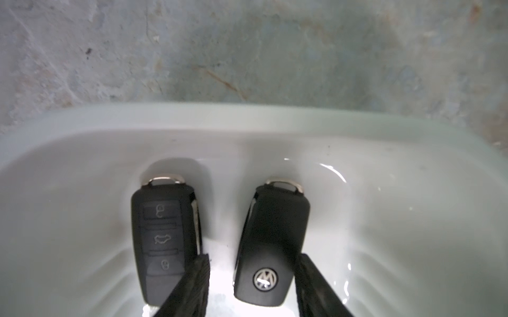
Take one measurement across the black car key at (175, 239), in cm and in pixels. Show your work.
True span ≈ 3.5 cm
Edge pixels: (133, 243), (200, 237)
Apparent span = √((200 − 133)² + (243 − 237)²) = 67 px
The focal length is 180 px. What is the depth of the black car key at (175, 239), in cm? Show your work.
Depth = focal length × true span / apparent span = 180 × 3.5 / 67 = 9.4 cm
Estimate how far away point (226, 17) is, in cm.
10.0
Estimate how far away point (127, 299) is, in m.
0.110
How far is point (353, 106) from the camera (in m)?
0.107
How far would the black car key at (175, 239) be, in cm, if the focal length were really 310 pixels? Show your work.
Depth = focal length × true span / apparent span = 310 × 3.5 / 67 = 16.2 cm
